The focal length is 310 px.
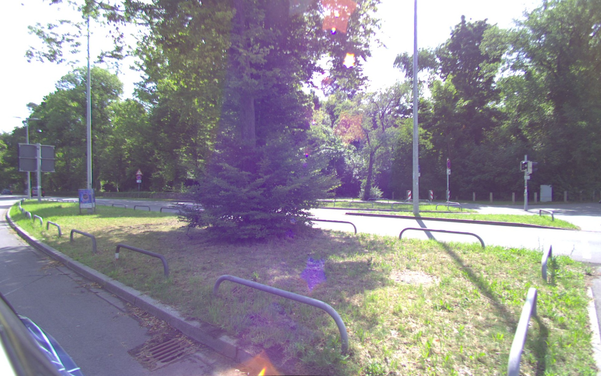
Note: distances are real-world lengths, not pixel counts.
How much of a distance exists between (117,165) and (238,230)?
1938 inches

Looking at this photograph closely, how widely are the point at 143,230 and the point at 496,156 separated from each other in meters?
29.6

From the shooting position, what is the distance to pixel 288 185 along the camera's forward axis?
7.36 m

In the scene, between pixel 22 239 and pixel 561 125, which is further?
pixel 561 125

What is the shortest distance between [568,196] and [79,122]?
74399 mm

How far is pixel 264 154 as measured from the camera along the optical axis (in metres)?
7.38

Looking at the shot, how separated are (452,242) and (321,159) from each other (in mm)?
3738

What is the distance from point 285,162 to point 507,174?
1092 inches

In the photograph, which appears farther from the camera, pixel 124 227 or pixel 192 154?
pixel 192 154

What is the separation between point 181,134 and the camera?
32724mm

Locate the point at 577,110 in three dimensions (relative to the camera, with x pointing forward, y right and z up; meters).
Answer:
(23.07, 20.77, 5.49)

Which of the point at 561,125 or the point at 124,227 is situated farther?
the point at 561,125

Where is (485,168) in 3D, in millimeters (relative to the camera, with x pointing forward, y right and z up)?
(28452, 17252, 1648)

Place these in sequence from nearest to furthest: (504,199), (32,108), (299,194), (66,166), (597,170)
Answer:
(299,194) < (504,199) < (597,170) < (66,166) < (32,108)

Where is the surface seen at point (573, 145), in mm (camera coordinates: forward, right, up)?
(27173, 24176, 3482)

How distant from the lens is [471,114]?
116 feet

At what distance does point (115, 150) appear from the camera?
49720 millimetres

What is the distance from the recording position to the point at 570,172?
26.7 meters

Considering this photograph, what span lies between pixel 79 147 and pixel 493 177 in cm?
6205

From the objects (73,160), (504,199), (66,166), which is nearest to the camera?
(504,199)

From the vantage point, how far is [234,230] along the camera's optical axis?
667cm

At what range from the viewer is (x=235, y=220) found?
741 cm

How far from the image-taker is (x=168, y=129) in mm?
31718
